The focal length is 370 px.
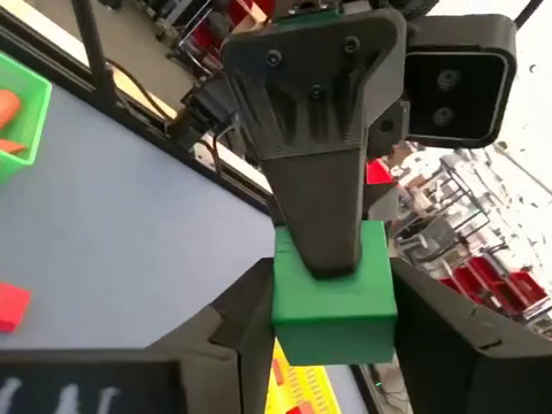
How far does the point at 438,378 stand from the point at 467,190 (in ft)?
13.086

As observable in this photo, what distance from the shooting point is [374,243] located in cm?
9.6

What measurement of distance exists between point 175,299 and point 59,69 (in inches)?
14.32

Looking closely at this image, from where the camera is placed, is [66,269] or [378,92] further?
[66,269]

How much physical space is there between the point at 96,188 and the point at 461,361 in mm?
461

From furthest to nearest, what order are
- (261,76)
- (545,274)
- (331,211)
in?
(545,274) > (261,76) > (331,211)

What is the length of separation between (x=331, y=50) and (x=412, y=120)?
0.268 ft

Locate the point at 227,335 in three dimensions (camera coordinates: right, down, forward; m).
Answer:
(-0.008, 0.021, 0.062)

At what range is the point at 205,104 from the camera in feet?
2.020

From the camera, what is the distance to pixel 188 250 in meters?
0.507

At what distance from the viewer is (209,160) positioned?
2.315ft

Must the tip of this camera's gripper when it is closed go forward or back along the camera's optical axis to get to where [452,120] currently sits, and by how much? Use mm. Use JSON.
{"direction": "forward", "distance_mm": 60}

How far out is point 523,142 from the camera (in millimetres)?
3397

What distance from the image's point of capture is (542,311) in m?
3.144

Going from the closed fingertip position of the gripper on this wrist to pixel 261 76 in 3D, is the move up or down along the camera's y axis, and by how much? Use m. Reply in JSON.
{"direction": "up", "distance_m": 0.060}

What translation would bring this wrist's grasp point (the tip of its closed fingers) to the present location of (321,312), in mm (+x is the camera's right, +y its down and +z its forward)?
(-4, 5, -22)

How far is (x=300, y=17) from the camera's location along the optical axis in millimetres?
114

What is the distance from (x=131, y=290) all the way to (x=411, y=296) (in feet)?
1.194

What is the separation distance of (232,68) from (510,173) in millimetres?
4010

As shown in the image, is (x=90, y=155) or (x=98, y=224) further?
(x=90, y=155)

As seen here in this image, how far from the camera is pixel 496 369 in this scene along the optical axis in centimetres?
5.2

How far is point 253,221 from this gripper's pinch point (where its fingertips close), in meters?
0.618

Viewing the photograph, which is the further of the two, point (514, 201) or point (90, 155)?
point (514, 201)

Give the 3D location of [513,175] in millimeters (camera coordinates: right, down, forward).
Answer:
(2254, -300, 3416)

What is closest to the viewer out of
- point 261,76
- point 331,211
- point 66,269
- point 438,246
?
point 331,211

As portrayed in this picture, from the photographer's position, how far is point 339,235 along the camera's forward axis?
9.2 centimetres

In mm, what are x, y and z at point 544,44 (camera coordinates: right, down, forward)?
(2496, -1513, 3329)
